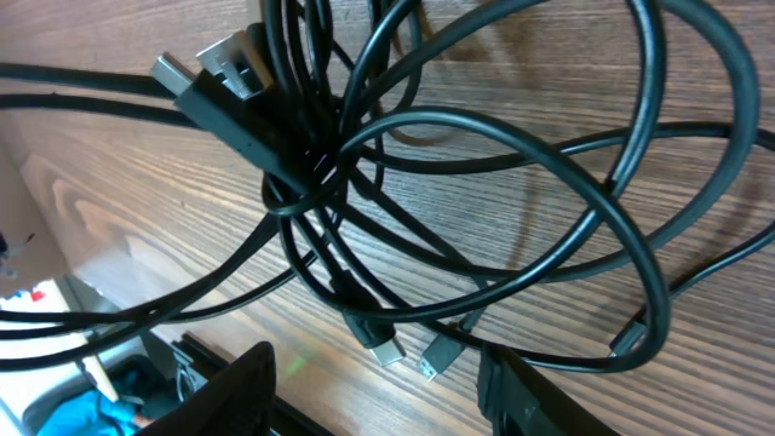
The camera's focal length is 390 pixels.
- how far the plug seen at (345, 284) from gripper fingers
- 2.1 centimeters
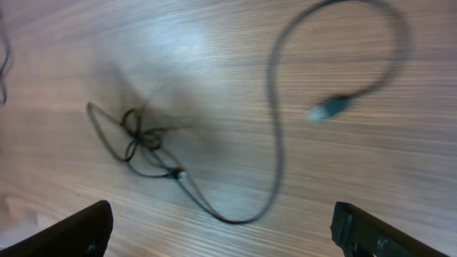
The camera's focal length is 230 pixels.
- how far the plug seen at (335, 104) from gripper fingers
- 15.3 centimeters
